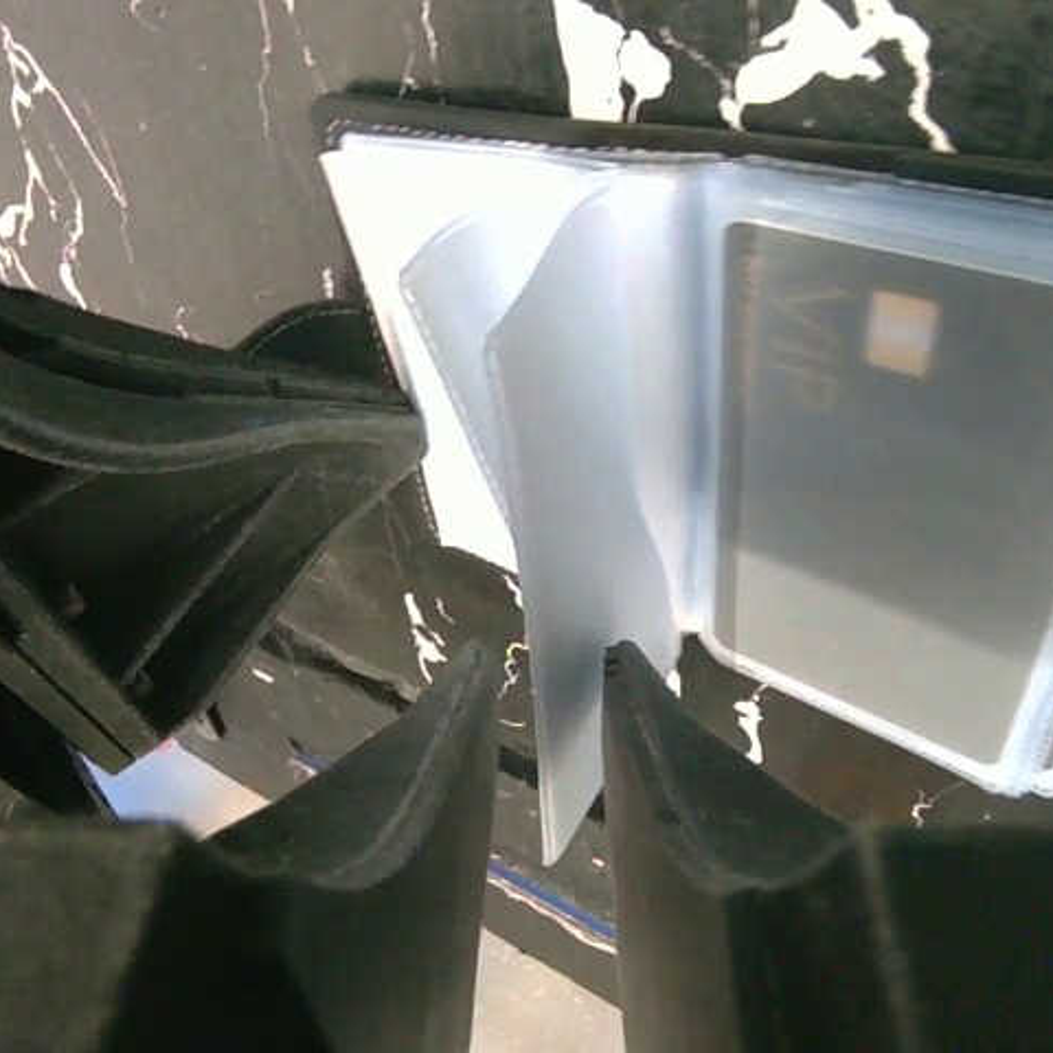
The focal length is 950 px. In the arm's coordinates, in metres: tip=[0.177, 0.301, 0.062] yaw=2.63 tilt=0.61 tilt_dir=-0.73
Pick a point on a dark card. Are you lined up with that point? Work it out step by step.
Dark card: pixel (922, 483)
Spot straight below the gripper: (609, 586)
Offset right in the picture ≈ 0.041 m
Offset up in the picture ≈ 0.030 m
Picture right, in the arm's axes = (cos(yaw), sin(yaw)) = (cos(2.63), sin(2.63)) = (-0.872, 0.490)
Picture up, in the arm's axes = (-sin(yaw), cos(yaw)) = (-0.490, -0.872)
Move = offset right × picture right + offset up × picture up = 0.041 × (-0.872, 0.490) + 0.030 × (-0.490, -0.872) = (-0.050, -0.006) m
Target = tip + move = (0.177, 0.301) + (-0.050, -0.006) = (0.127, 0.295) m
Length of the move = √((-0.050)² + (-0.006)²) = 0.050 m
Lined up (within 0.02 m)? 0.050 ≥ 0.02, so no
